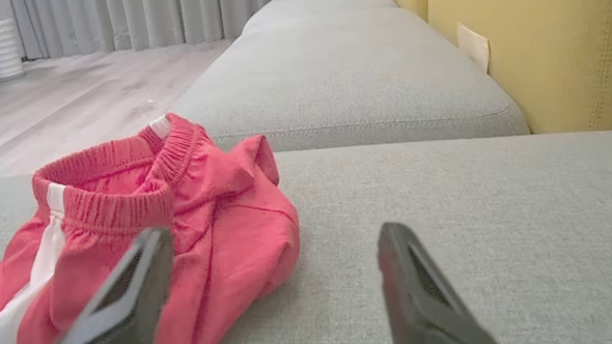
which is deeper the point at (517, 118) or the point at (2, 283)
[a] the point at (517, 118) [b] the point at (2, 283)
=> [a]
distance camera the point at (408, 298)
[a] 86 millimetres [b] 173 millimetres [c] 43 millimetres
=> [a]
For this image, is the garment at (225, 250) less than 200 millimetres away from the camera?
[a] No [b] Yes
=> [a]
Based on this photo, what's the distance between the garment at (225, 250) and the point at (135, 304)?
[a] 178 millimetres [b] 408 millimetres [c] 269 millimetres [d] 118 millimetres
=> [a]
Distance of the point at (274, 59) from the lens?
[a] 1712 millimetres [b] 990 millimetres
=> [b]
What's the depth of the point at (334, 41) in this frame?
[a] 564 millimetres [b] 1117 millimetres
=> [b]
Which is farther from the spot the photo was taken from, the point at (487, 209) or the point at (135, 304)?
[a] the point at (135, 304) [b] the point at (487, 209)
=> [b]
